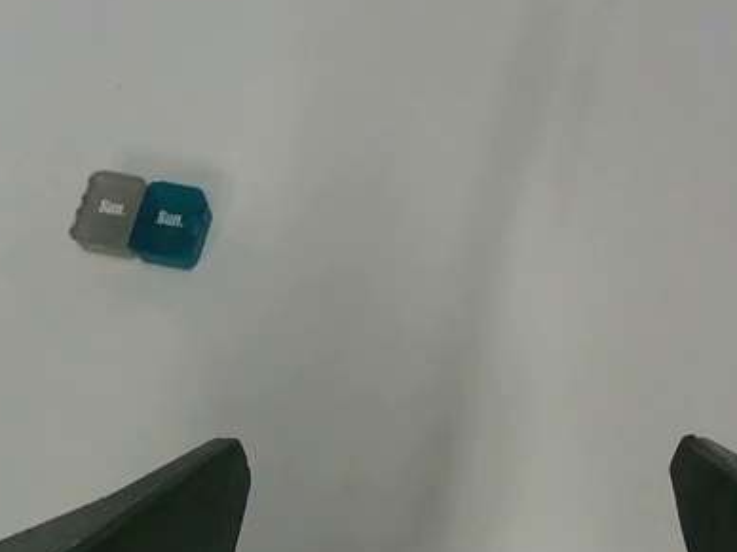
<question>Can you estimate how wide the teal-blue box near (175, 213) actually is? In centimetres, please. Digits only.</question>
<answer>3.2</answer>
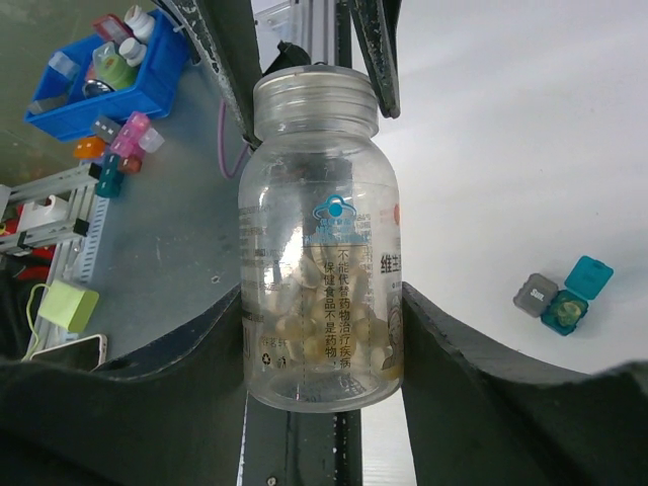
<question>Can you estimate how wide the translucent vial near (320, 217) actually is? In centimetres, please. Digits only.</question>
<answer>4.7</answer>
